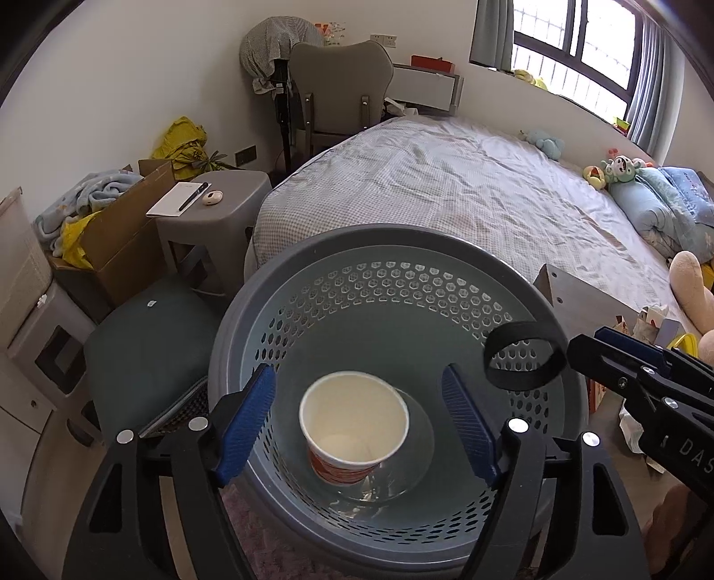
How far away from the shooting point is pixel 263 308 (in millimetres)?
184

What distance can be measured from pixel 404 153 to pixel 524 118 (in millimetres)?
1174

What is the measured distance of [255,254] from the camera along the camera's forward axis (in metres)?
0.510

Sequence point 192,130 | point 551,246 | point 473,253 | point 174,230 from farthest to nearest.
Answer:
1. point 192,130
2. point 174,230
3. point 551,246
4. point 473,253

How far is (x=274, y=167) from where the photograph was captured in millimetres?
1550

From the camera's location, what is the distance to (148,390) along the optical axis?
400 mm

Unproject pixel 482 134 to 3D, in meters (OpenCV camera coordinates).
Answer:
(0.595, -0.812, 1.033)

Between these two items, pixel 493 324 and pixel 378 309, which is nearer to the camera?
pixel 493 324

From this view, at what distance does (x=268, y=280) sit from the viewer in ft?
0.597

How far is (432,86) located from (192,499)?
1437 millimetres

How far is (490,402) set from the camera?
0.275 feet

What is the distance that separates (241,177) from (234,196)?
0.116 meters

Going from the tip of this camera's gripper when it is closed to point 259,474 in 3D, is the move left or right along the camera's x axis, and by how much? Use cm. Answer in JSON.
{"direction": "left", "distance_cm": 4.6}

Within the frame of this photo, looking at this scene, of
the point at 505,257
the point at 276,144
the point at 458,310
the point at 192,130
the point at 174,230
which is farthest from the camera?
the point at 276,144

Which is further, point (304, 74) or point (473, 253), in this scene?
point (304, 74)

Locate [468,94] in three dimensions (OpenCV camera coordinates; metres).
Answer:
(0.657, -1.252, 1.184)

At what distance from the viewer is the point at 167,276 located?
62.1 cm

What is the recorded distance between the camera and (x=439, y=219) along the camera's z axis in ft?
1.547

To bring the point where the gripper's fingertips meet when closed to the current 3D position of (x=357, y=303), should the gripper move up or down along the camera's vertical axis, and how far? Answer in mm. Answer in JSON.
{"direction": "up", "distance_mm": 36}

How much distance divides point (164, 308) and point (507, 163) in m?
1.151

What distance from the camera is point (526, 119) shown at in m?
1.121

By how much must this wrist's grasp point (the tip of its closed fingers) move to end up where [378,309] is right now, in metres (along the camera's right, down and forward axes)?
(0.022, -0.029, 0.164)

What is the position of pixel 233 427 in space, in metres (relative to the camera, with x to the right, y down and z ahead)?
(-0.038, 0.038, 0.072)

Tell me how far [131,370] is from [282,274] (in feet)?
1.623

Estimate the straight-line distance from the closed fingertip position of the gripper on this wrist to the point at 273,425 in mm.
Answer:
117

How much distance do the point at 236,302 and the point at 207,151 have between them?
1.316m

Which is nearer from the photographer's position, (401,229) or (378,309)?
(401,229)
